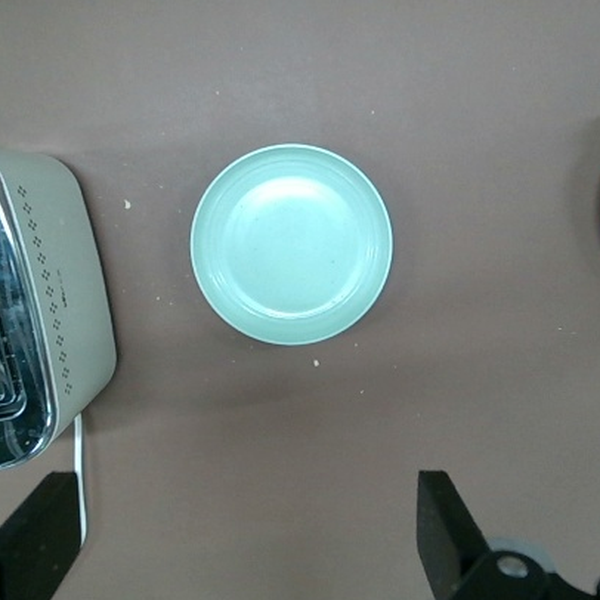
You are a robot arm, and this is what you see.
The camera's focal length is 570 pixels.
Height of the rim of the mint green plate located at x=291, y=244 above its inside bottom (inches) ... 0.6
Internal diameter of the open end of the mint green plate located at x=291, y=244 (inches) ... 7.2
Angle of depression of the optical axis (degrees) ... 80
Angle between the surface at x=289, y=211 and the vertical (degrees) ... 88
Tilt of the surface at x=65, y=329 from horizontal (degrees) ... 90
